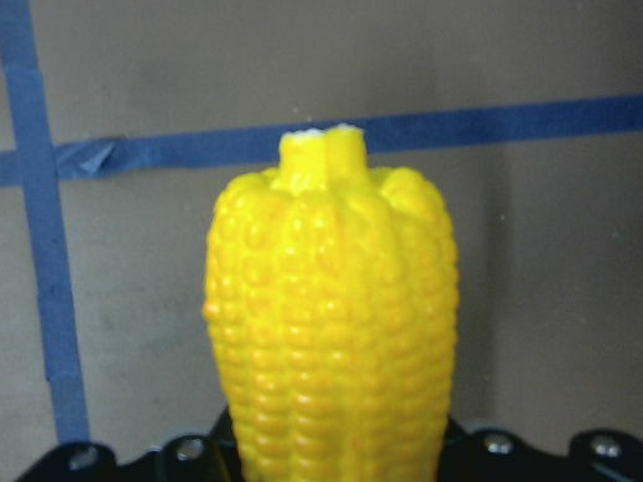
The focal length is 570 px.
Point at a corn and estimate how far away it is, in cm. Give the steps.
Position in the image: (332, 283)
Edges: (204, 304), (455, 304)
Span in the image = 455 - 204 = 251 px
True span ≈ 4.4 cm
Depth = focal length × true span / span in the image = 570 × 4.4 / 251 = 10.0 cm
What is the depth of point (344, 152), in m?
0.10
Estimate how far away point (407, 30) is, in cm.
15.5
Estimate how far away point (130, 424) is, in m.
0.17
